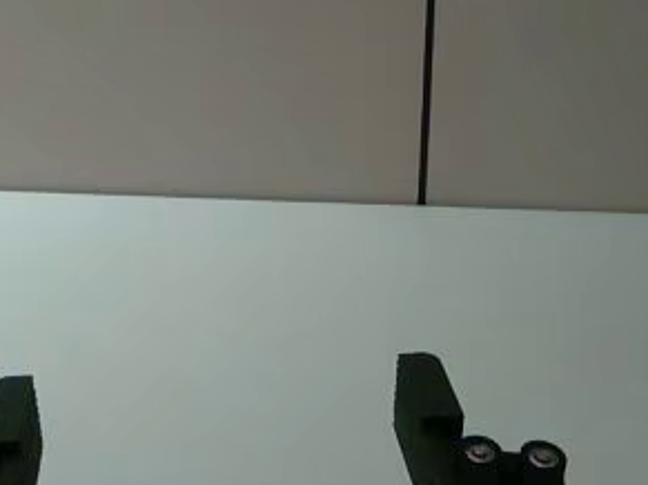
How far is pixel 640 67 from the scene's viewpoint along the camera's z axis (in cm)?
46.5

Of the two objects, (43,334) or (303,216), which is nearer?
(43,334)

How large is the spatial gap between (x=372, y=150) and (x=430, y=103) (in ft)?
0.14

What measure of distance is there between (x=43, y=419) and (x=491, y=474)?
29.3cm

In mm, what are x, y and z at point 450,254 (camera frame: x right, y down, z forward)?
(67, 5, 491)

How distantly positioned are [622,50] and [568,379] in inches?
6.58

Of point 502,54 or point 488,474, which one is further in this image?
point 502,54

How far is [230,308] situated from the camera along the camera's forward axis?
45.7cm

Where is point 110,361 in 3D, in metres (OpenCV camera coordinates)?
(-0.104, 0.058, 0.426)

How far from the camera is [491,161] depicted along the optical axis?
0.50 m

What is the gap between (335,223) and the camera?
51.2cm

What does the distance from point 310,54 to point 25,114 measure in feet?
0.57

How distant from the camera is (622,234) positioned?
0.50 m

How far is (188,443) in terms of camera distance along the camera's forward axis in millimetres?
392

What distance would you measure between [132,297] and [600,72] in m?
0.27

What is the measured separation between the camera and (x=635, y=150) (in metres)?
0.49

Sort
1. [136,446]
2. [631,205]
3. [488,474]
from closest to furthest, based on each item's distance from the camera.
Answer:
1. [488,474]
2. [136,446]
3. [631,205]

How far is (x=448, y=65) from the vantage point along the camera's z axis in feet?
1.54

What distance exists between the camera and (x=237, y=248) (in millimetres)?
495

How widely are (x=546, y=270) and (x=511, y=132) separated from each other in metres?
0.08

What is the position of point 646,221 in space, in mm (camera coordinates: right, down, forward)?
(176, -13, 514)

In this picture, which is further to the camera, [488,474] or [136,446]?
[136,446]

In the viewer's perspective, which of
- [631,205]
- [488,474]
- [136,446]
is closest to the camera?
[488,474]
